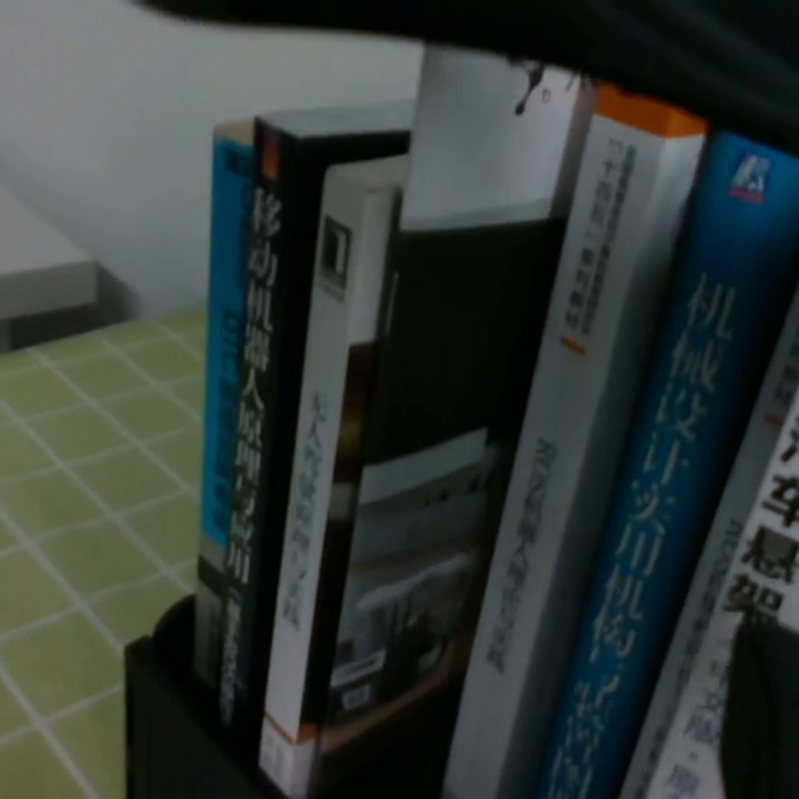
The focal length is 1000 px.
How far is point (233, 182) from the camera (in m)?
0.207
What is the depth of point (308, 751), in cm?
23.8
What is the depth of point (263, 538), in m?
0.230
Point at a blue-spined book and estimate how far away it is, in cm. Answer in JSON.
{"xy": [754, 207], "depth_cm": 16.9}
